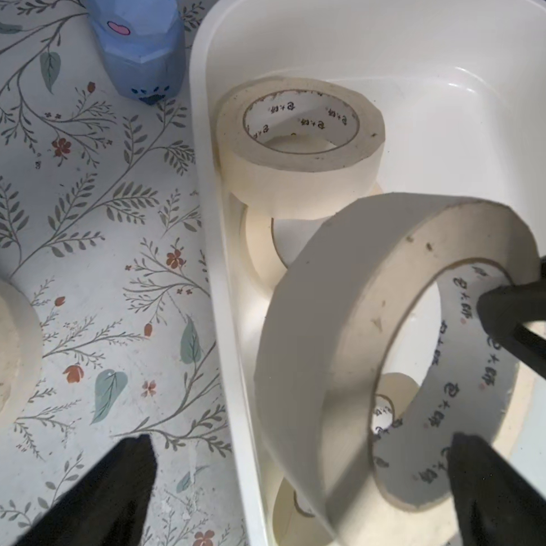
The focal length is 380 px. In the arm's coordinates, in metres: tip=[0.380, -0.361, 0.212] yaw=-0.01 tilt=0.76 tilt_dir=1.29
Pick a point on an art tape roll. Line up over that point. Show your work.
Art tape roll: at (302, 186)
Going straight down, the gripper lands at: (292, 450)
Offset right in the picture ≈ 0.032 m
Offset up in the picture ≈ 0.113 m
Picture right, in the arm's axes = (cos(yaw), sin(yaw)) = (cos(-0.01), sin(-0.01)) = (1.000, -0.010)
Picture up, in the arm's axes = (-sin(yaw), cos(yaw)) = (0.010, 1.000)
Move = offset right × picture right + offset up × picture up = 0.032 × (1.000, -0.010) + 0.113 × (0.010, 1.000) = (0.033, 0.113) m
New position = tip + move = (0.380, -0.361) + (0.033, 0.113) = (0.413, -0.248) m
Length of the move = √(0.033² + 0.113²) = 0.118 m
Lined up already (within 0.02 m)? 0.118 ≥ 0.02, so no
